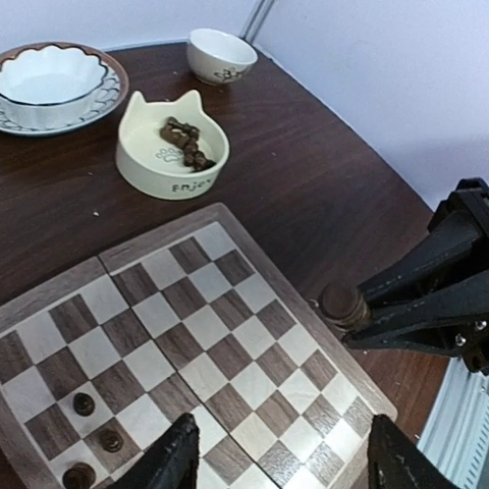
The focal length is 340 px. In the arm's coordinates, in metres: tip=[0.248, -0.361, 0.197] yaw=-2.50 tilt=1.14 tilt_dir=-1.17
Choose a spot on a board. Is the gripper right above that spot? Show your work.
Board: at (180, 321)
Where the gripper would land: (180, 453)
Error right in the image ≈ -0.013 m
Error up in the image ≈ 0.103 m
Image right, in the arm's axes = (cos(yaw), sin(yaw)) = (cos(-2.50), sin(-2.50)) = (-0.801, -0.598)
Image up, in the arm's axes = (-sin(yaw), cos(yaw)) = (0.598, -0.801)
Move = error right · image right + error up · image up = -0.013 · (-0.801, -0.598) + 0.103 · (0.598, -0.801) = (0.072, -0.075) m
Goal = tip + move = (0.248, -0.361) + (0.072, -0.075) = (0.320, -0.436) m
Length of the move = √(0.072² + (-0.075)²) = 0.104 m
Lined up (within 0.02 m)? 0.104 ≥ 0.02, so no
